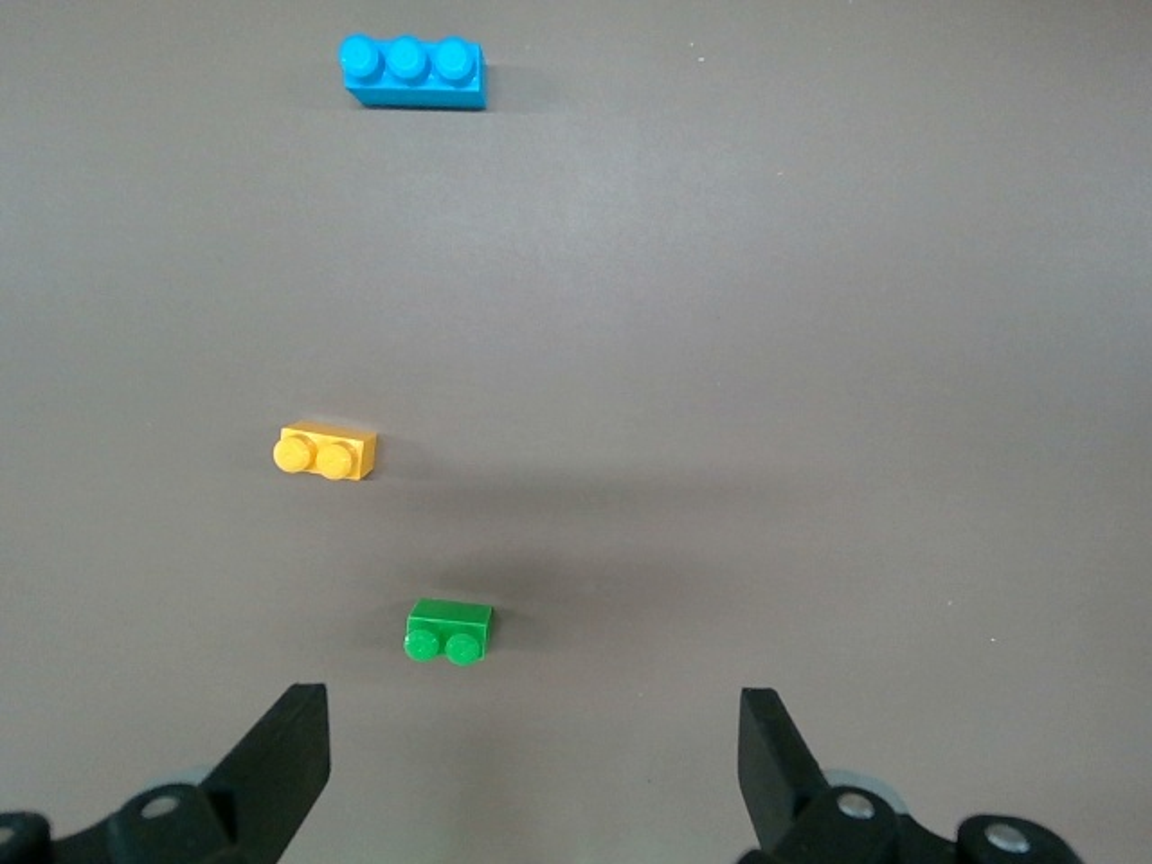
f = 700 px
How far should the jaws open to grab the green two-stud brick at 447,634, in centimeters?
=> 6.7 centimeters.
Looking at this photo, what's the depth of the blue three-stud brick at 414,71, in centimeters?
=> 46.5 centimeters.
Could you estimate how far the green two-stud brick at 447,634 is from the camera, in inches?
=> 21.3 inches.
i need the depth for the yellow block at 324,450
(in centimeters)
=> 51.4 centimeters.
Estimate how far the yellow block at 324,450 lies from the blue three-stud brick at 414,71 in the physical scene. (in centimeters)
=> 27.2 centimeters.
